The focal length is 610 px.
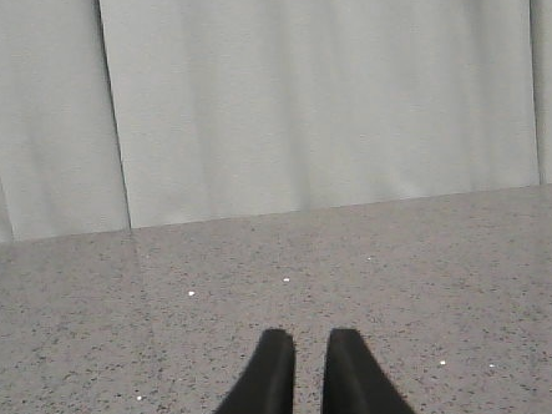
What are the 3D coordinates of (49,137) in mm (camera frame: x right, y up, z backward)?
(-222, 68, -620)

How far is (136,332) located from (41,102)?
29.5 centimetres

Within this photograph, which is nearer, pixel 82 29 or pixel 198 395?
pixel 198 395

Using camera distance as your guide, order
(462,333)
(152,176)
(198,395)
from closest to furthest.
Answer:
(198,395) < (462,333) < (152,176)

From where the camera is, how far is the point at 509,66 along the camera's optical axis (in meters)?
0.614

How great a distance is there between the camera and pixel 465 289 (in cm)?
42.4

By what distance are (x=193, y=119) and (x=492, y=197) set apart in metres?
0.315

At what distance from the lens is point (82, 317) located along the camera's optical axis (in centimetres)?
45.8

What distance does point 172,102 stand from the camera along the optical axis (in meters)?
0.620

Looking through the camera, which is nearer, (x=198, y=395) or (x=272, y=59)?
(x=198, y=395)

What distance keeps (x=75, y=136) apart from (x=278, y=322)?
0.325m

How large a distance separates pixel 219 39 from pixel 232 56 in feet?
0.066

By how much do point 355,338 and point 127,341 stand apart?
1.083 feet

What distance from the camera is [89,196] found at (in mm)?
638

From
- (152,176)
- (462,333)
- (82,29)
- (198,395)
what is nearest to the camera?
(198,395)

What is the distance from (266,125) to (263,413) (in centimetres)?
55.5

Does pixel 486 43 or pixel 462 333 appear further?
pixel 486 43

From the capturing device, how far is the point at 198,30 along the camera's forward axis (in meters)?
0.602

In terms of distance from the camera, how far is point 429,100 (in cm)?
62.3

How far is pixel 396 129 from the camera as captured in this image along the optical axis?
0.628m

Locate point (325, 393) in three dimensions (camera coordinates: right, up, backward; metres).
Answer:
(0.008, -0.031, -0.104)

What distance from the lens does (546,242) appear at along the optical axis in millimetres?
491

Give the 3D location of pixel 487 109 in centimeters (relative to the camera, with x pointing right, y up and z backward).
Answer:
(22.0, 10.2, -62.8)
